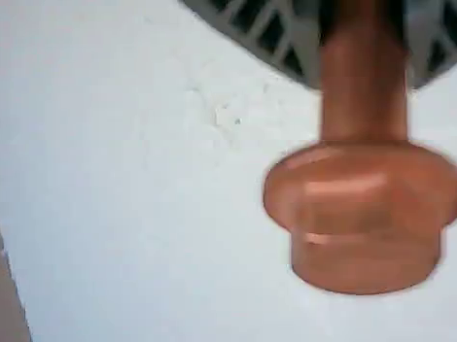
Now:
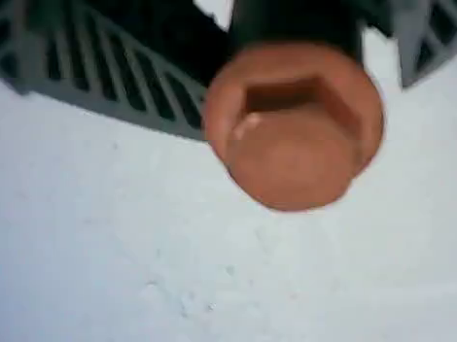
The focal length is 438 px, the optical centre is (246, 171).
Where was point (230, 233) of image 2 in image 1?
[202, 308]
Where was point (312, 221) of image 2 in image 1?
[278, 313]
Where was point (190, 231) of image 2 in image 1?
[166, 299]
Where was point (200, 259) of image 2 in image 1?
[169, 328]
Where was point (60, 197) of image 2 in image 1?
[57, 244]
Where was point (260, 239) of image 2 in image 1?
[227, 319]
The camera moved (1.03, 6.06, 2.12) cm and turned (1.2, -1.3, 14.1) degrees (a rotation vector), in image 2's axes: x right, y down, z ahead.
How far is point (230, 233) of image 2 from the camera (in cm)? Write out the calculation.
In image 1: (202, 308)
Lens distortion: small
Without the rotation = (202, 308) rotated by (-1.2, 1.3, -14.1) degrees = (248, 323)
Disparity in y = 323 - 233 = 90 px
Pixels from centre = 323 - 171 = 152 px
Depth = (focal length * move down - pixels from centre * move ahead) / disparity = (438 * 6.06 - 152 * 2.12) / 90 = (2654.28 - 322.24) / 90 = 2332.04 / 90 = 25.9 cm
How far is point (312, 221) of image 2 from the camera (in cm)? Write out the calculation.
In image 1: (278, 313)
Lens distortion: small
Without the rotation = (278, 313) rotated by (-1.2, 1.3, -14.1) degrees = (323, 310)
Disparity in y = 310 - 221 = 89 px
Pixels from centre = 310 - 171 = 139 px
Depth = (focal length * move down - pixels from centre * move ahead) / disparity = (438 * 6.06 - 139 * 2.12) / 89 = (2654.28 - 294.68) / 89 = 2359.6 / 89 = 26.5 cm
